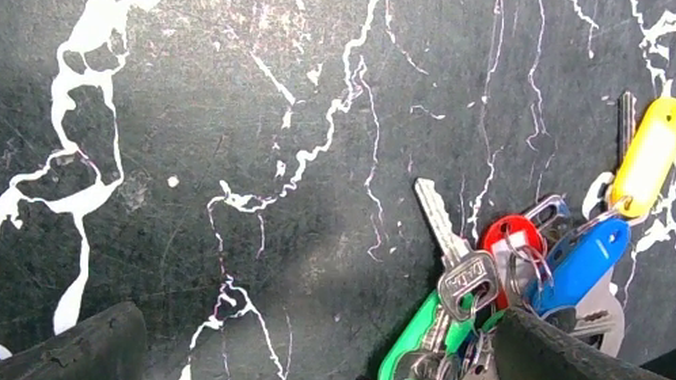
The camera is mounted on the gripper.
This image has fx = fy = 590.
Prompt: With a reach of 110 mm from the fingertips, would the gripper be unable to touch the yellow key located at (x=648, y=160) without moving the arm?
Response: yes

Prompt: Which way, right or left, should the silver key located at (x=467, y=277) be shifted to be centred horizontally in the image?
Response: left

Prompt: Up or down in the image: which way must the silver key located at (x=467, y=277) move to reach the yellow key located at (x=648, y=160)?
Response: up

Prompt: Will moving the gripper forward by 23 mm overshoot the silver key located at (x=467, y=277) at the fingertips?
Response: no

